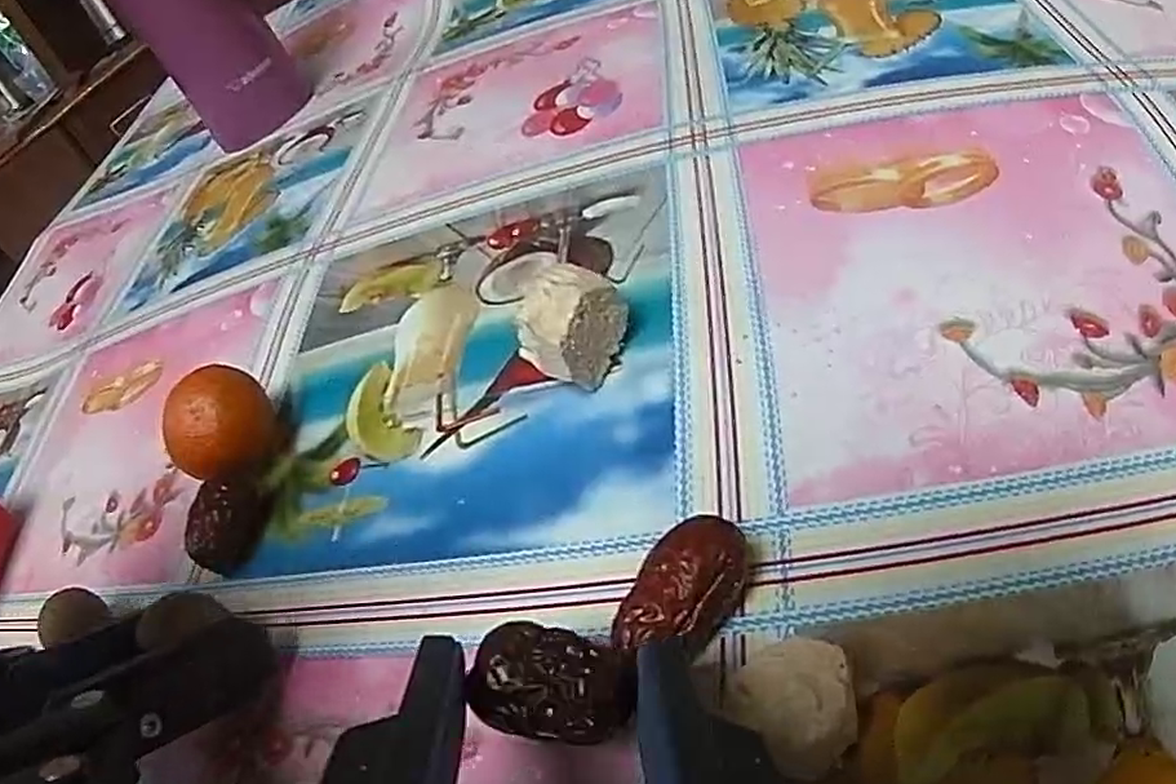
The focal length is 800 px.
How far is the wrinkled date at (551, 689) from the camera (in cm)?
12.9
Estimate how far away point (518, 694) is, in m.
0.118
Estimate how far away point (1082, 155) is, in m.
0.171
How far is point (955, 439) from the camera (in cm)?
14.3
